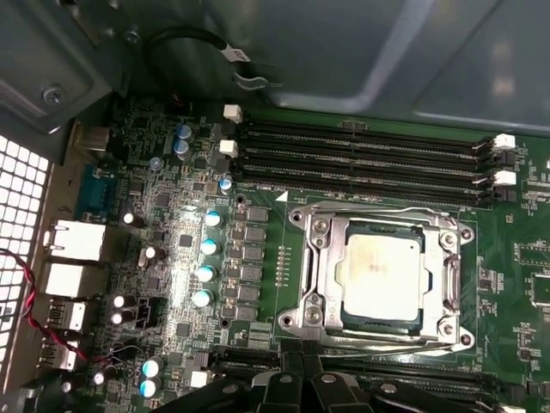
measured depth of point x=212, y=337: 18 cm
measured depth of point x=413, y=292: 17 cm
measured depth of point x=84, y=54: 13 cm
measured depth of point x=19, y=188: 14 cm
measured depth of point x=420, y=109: 19 cm
